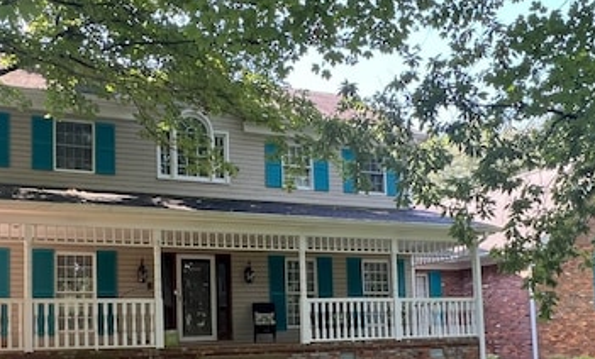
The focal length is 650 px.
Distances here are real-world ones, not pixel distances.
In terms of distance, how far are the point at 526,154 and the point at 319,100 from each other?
11.5 metres

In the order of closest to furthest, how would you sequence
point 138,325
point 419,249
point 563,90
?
1. point 563,90
2. point 138,325
3. point 419,249

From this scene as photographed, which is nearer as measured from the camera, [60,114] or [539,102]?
[539,102]

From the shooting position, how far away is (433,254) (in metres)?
16.7

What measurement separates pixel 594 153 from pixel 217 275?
9.45m

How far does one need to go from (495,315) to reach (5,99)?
44.4ft

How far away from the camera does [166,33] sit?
8.16 metres

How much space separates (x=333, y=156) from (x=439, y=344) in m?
7.73

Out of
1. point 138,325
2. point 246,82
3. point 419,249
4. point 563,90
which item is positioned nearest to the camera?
point 563,90

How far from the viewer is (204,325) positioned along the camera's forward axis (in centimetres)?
1402

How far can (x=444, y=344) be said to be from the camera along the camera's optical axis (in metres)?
13.8

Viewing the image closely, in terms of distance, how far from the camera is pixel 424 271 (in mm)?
19766

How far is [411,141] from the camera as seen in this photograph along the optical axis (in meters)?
7.20

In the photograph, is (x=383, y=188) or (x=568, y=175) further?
(x=383, y=188)

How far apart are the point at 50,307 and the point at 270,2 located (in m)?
8.55

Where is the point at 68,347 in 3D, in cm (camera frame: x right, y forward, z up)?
(-381, 1045, -280)

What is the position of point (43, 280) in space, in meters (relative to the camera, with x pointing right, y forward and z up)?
(-5.02, 12.48, -1.99)

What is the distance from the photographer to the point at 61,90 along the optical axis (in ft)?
35.6

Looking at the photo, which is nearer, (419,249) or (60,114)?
(60,114)

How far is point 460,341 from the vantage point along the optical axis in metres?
14.1

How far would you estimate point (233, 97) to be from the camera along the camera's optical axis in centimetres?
947

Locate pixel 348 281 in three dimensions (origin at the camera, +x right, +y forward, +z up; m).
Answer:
(1.24, 15.92, -2.53)

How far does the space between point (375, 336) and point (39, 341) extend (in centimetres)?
659
